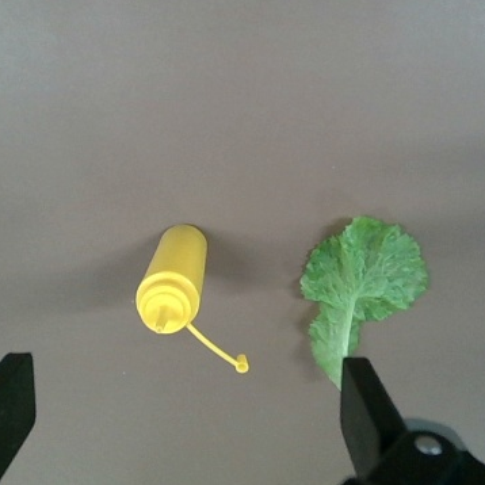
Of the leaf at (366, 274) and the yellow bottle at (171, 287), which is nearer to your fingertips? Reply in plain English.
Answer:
The fingertips lie closer to one of the leaf at (366, 274) and the yellow bottle at (171, 287): the yellow bottle.
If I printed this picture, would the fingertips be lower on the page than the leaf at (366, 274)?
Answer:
Yes.
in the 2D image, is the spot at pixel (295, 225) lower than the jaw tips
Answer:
No.
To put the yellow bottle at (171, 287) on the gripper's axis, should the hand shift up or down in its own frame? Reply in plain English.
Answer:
In the gripper's frame, pointing straight at the yellow bottle at (171, 287) requires the gripper to move down.
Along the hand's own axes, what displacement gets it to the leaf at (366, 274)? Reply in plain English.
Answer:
In gripper coordinates, the offset from the fingertips to the leaf at (366, 274) is 5.9 inches to the right, 2.9 inches down and 13.3 inches forward.
